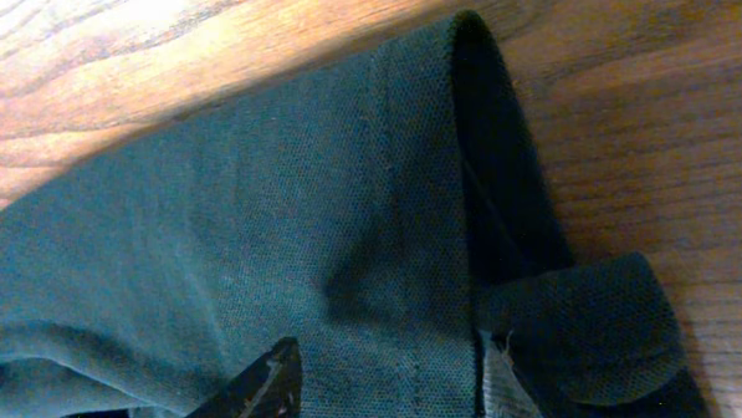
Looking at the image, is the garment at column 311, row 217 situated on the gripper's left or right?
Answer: Left
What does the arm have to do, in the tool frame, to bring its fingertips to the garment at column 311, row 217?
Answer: Left: 0.020 m, up: 0.032 m, forward: 0.017 m
